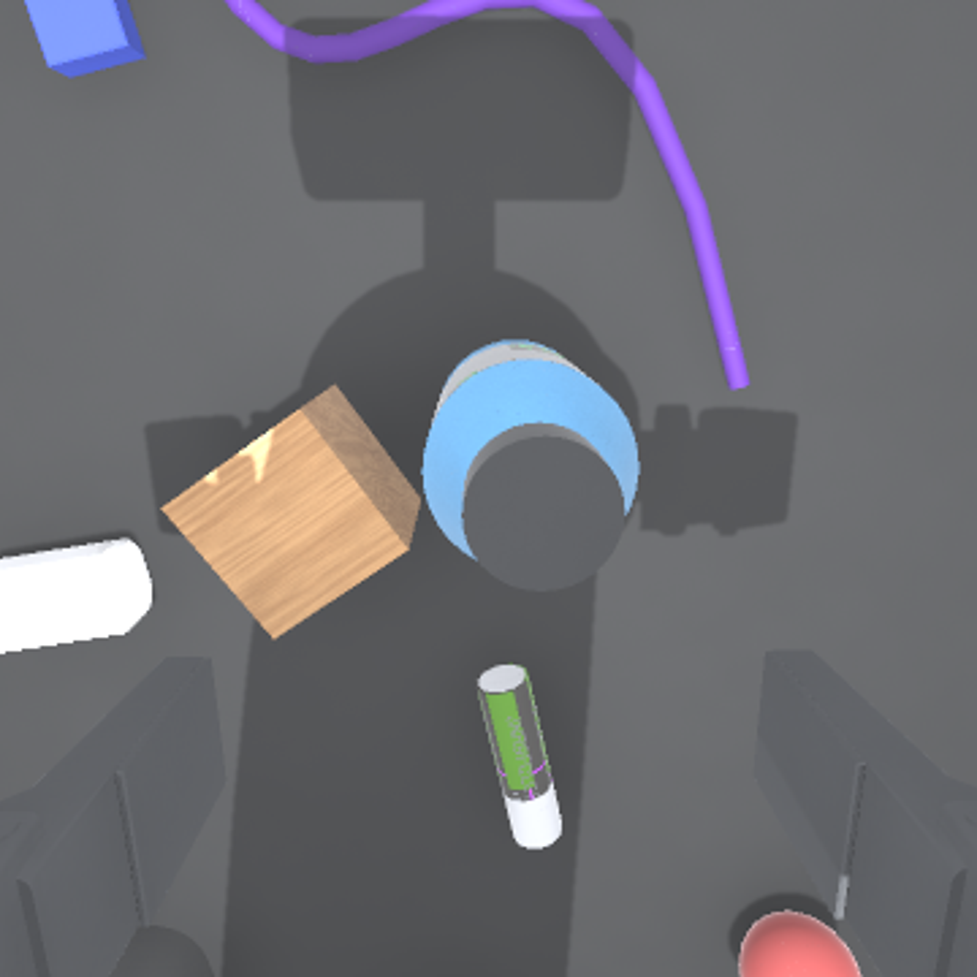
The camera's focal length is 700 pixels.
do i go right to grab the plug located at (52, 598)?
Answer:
no
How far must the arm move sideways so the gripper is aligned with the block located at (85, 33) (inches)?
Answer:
left 4 in
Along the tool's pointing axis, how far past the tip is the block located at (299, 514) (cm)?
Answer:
approximately 7 cm
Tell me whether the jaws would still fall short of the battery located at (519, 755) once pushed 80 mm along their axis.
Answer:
yes
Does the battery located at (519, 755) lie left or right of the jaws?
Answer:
right
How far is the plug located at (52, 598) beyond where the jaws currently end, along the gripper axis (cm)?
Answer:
approximately 9 cm
